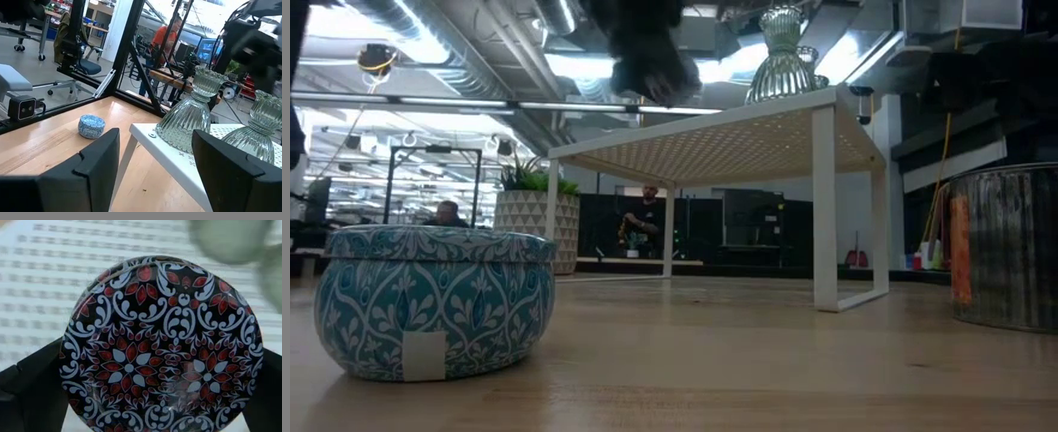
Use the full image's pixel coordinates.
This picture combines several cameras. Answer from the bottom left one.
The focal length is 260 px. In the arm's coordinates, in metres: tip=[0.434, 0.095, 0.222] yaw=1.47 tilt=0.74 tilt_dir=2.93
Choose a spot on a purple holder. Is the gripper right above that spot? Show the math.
Purple holder: at (160, 348)
Spot straight below the gripper: (150, 345)
Gap right in the picture ≈ -0.002 m
Gap up in the picture ≈ -0.008 m
Picture right, in the arm's axes = (cos(yaw), sin(yaw)) = (cos(1.47), sin(1.47)) = (0.101, 0.995)
Picture up, in the arm's axes = (-sin(yaw), cos(yaw)) = (-0.995, 0.101)
Move = gap right × picture right + gap up × picture up = -0.002 × (0.101, 0.995) + (-0.008) × (-0.995, 0.101) = (0.008, -0.003) m
Goal = tip + move = (0.434, 0.095) + (0.008, -0.003) = (0.442, 0.092) m
Length of the move = √(0.008² + (-0.003)²) = 0.009 m
Lined up (within 0.02 m)? 0.009 < 0.02, so yes
